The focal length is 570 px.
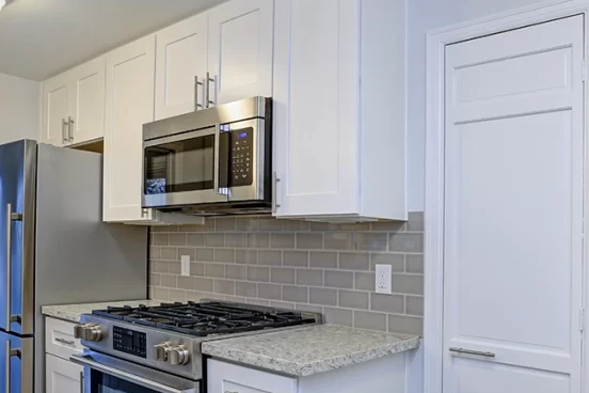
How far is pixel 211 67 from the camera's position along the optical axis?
8.34 ft

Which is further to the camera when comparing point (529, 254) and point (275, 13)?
point (275, 13)

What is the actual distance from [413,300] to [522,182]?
0.58 metres

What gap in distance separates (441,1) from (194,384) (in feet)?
5.54

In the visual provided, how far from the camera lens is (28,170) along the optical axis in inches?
112

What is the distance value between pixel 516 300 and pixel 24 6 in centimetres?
240

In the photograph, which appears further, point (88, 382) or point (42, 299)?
point (42, 299)

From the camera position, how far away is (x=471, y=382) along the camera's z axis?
2046 mm

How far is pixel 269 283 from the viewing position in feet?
8.87

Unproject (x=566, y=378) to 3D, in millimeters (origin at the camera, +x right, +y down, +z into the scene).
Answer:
(879, 594, 1856)

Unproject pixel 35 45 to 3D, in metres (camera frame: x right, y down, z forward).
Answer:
(-1.40, -0.81, 3.09)

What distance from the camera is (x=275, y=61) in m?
2.30

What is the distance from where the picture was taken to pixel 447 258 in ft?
7.03

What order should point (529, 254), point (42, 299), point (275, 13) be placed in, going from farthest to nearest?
point (42, 299) > point (275, 13) > point (529, 254)

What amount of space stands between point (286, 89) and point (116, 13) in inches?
39.6

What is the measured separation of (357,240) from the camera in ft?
7.85

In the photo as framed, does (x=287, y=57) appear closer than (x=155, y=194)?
Yes

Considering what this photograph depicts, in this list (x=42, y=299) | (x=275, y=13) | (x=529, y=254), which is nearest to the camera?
(x=529, y=254)

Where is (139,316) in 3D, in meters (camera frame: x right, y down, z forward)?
(-0.66, 0.51, 2.36)

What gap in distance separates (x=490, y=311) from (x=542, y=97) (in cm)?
75

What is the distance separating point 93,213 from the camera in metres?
3.11

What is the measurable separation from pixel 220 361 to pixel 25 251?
1.47 m

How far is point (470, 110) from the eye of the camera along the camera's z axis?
2146 millimetres
